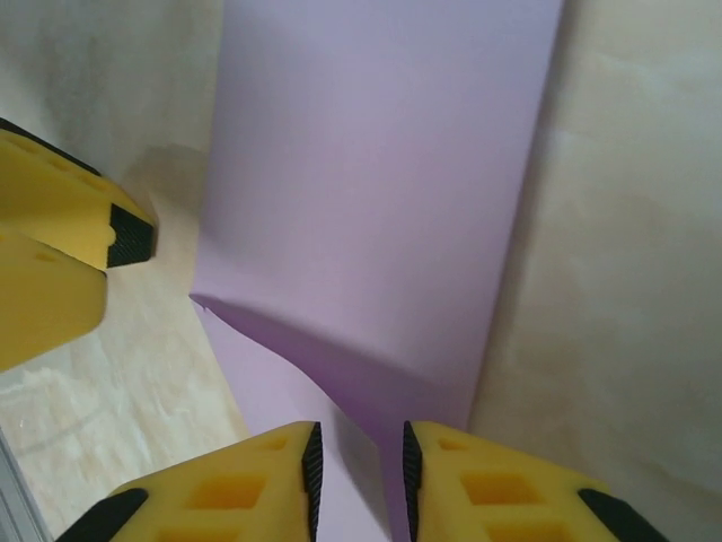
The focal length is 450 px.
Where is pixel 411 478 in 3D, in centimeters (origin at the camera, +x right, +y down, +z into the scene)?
(0.9, 3.8, 8.3)

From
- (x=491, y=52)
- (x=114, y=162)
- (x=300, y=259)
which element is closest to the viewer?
(x=491, y=52)

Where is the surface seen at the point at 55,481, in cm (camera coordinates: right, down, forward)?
(-15.6, 10.5, 22.4)

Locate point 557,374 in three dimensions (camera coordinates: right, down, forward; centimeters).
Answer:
(3.9, 1.9, 8.8)

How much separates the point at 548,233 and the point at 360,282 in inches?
1.81

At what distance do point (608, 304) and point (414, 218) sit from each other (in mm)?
44

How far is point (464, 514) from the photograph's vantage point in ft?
0.190

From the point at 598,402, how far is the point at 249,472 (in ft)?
0.212

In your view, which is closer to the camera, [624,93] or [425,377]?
[624,93]

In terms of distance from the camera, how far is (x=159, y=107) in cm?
15.4

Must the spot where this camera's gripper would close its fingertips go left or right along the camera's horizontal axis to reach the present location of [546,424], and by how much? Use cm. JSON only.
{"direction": "right", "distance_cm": 3.7}

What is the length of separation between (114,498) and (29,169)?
0.420 feet

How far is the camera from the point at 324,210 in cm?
11.7

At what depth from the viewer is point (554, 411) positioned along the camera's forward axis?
0.290ft

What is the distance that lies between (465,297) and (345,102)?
0.186 ft

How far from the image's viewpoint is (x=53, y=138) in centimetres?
19.9

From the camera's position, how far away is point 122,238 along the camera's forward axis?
156 millimetres

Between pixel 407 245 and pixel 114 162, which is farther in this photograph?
pixel 114 162

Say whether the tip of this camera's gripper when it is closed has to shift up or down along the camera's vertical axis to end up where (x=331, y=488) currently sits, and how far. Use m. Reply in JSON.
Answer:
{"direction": "down", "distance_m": 0.023}

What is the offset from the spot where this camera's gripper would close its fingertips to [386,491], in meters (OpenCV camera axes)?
(0.006, 0.019, 0.019)

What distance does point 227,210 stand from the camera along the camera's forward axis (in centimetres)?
13.8

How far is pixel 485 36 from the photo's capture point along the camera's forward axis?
0.091m

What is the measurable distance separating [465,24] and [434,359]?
2.88 inches

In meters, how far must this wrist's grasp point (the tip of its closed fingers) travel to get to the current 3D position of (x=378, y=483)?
0.027

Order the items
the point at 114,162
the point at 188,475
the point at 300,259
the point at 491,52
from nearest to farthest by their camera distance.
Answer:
the point at 188,475
the point at 491,52
the point at 300,259
the point at 114,162

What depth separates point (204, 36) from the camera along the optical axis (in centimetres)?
13.9

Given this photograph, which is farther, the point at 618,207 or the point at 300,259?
the point at 300,259
